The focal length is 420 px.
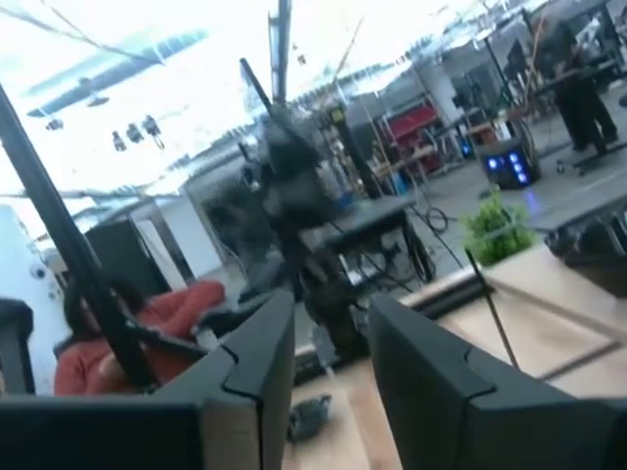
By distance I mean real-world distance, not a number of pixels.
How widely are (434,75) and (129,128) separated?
3.09 metres

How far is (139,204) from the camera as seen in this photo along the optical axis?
4342mm

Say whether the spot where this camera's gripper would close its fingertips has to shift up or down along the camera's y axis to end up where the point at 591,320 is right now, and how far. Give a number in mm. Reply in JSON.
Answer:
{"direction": "down", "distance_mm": 39}

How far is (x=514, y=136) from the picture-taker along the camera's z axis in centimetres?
437.7

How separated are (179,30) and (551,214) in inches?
135.90

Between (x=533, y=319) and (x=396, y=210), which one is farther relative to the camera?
(x=396, y=210)

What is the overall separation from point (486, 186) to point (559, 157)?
0.74 meters

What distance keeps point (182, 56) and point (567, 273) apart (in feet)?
13.76

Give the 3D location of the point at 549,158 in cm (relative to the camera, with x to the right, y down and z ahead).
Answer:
(234.9, -76.3, 437.3)

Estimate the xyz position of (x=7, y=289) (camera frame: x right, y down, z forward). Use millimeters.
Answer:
(-2640, 467, 3521)

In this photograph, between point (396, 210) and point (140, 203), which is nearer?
point (396, 210)

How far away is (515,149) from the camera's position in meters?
4.34

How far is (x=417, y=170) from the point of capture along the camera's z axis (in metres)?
4.55

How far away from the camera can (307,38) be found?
165.51 inches

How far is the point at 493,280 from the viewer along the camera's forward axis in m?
0.44

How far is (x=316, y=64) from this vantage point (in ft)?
14.08

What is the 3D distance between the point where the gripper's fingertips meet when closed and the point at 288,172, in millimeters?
428

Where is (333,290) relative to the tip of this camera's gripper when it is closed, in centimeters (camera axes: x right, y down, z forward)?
(3.0, 7.9, 64.8)

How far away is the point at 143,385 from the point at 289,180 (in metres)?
0.47

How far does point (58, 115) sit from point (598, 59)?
5102 millimetres

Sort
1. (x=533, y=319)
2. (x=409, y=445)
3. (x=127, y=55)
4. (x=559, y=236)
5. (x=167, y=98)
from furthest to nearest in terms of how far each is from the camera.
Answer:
(x=167, y=98), (x=127, y=55), (x=533, y=319), (x=559, y=236), (x=409, y=445)

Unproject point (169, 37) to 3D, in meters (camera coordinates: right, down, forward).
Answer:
(-1.288, -1.764, 3.741)

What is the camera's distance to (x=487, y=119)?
4.41 metres

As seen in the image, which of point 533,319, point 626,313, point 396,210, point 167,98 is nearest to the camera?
point 626,313

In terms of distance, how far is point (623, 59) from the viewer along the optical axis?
403.3cm

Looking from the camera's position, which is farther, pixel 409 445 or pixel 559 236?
pixel 559 236

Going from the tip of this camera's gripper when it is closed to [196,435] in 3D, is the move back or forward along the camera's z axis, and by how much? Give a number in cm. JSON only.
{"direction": "back", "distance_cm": 7.4}
